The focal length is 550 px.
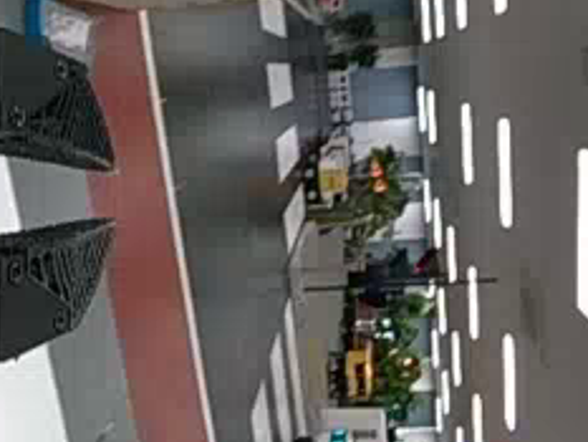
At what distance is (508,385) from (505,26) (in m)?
4.455

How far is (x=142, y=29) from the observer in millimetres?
2897

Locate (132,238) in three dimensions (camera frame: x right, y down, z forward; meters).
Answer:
(-0.775, 0.083, 2.636)

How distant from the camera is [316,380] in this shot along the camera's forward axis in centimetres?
849.9

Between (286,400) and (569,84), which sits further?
(286,400)

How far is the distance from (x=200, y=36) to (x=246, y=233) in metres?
1.808

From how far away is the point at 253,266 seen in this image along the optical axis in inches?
201.98

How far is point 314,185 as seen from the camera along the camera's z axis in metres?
9.386

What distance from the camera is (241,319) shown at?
180.70 inches

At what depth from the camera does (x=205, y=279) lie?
3748 millimetres

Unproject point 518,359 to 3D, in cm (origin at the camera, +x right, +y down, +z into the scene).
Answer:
(266.4, 164.5, 652.8)

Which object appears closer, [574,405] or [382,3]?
[574,405]

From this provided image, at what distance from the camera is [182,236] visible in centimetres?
335.3

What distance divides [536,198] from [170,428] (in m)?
4.003

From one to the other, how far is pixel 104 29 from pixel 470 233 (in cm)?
752.2

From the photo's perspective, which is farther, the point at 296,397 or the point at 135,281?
the point at 296,397

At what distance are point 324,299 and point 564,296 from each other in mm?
5342

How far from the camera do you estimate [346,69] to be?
1410.5 centimetres

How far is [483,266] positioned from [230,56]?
5.193m

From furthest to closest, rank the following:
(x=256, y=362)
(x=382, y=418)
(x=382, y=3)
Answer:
1. (x=382, y=3)
2. (x=382, y=418)
3. (x=256, y=362)

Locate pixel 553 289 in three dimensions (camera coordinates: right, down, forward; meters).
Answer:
(2.383, 0.623, 5.012)

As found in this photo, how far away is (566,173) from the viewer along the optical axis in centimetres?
436.5

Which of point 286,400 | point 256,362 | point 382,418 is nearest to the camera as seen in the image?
point 256,362
